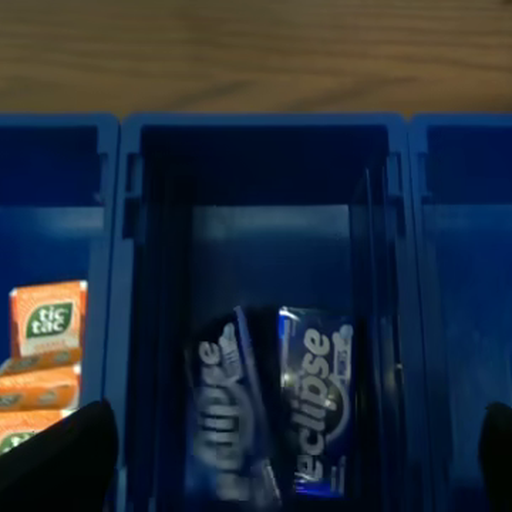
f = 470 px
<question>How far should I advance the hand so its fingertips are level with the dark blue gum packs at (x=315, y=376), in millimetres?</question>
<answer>77</answer>
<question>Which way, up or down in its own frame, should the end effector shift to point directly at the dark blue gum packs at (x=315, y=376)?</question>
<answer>down</answer>
